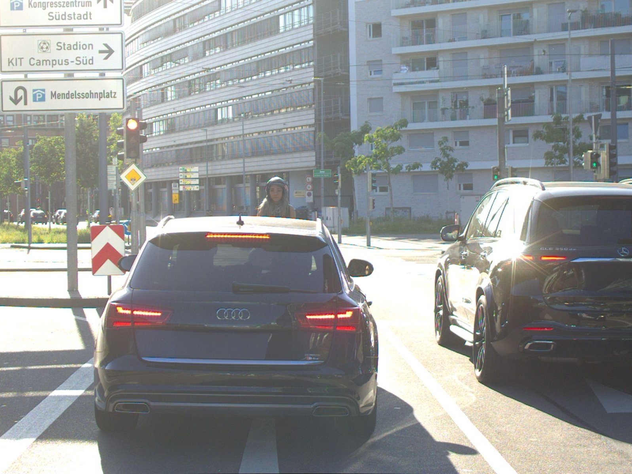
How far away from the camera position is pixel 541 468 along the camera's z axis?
8.06 meters

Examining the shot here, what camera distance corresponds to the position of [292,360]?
26.4ft

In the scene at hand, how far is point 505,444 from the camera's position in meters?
8.91

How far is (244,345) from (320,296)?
0.55 meters

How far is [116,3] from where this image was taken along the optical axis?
21255 millimetres

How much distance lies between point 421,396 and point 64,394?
286 cm

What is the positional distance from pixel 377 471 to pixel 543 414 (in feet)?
8.53

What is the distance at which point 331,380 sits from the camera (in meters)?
8.08

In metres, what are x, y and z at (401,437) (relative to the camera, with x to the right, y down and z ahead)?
(0.57, 1.33, 9.03)

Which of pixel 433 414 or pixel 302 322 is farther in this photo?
pixel 433 414

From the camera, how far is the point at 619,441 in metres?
9.34

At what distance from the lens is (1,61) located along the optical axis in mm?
21081

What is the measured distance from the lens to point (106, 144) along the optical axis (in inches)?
2913

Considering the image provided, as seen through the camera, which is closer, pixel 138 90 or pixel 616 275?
pixel 616 275

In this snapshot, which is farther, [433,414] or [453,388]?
[453,388]

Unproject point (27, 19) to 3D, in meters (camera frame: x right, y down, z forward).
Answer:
(-4.55, -3.41, 21.25)

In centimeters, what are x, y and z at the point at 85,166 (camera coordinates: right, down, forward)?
(-1265, -383, 7393)

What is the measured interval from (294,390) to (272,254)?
0.92 metres

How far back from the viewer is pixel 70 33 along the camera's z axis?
21.3 meters

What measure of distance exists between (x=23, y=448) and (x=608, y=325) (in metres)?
4.77

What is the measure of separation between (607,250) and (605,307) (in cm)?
46

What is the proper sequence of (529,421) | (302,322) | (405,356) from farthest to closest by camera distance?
(405,356)
(529,421)
(302,322)

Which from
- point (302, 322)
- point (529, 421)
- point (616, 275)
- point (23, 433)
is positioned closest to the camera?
point (302, 322)
